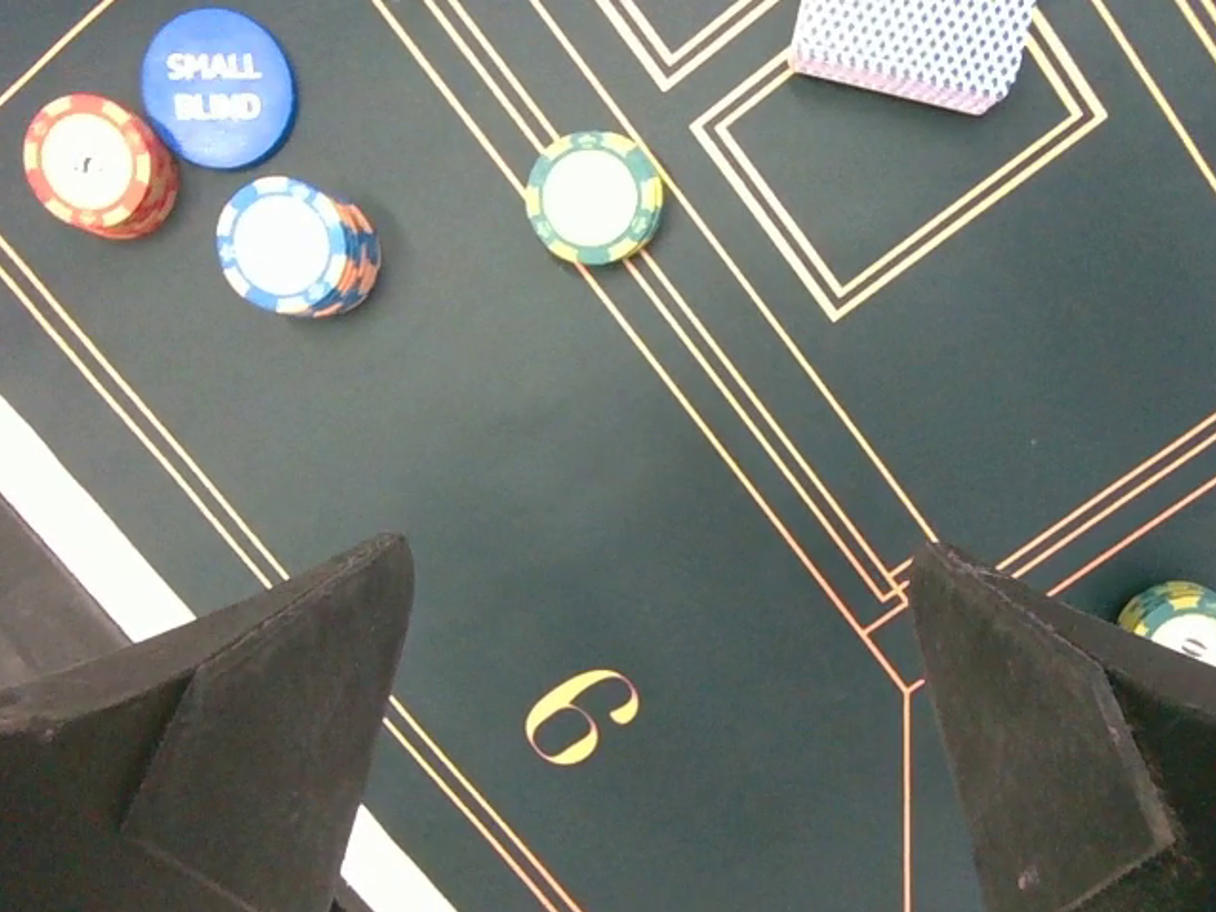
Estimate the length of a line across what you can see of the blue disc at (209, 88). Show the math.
True size ≈ 4.9 cm
Edge pixels: (141, 88), (294, 88)
Apparent size = 294 − 141 = 153 px
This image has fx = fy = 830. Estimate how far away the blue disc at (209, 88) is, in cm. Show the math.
Depth = focal length × true size ÷ apparent size = 830 × 4.9 ÷ 153 = 26.6 cm
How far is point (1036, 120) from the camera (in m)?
0.261
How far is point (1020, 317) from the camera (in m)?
0.272
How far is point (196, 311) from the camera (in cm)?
27.9
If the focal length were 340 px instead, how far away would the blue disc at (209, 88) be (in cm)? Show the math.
Depth = focal length × true size ÷ apparent size = 340 × 4.9 ÷ 153 = 10.9 cm
